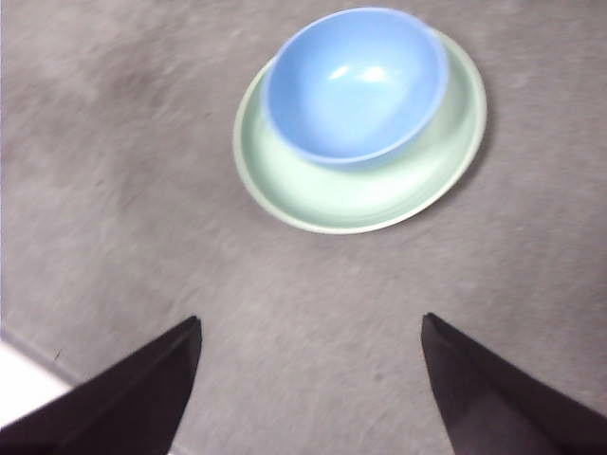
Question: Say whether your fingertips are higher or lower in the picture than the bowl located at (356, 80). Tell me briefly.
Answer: In the picture, the fingertips appear lower than the bowl located at (356, 80).

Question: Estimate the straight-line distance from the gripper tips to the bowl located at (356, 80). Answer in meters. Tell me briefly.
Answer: My estimate: 0.32 metres.

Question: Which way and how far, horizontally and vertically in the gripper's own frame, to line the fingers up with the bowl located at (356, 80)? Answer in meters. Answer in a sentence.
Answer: The gripper should go 0.04 metres to the right and 0.06 metres up.

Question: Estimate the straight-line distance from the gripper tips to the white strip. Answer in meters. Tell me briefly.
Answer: My estimate: 0.35 metres.

